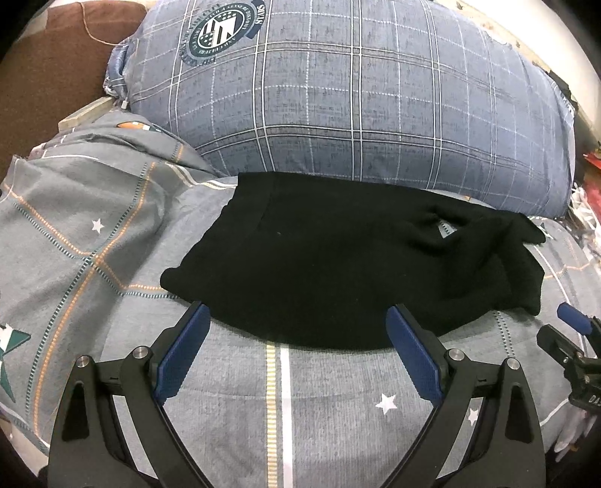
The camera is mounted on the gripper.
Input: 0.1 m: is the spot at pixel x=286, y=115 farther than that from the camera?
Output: yes
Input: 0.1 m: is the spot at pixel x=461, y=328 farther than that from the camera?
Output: yes
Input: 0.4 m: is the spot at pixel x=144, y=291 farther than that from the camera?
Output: no
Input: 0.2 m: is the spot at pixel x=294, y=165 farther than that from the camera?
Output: yes
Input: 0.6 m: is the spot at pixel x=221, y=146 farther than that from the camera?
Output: no
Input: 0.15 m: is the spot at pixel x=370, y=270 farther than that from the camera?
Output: yes
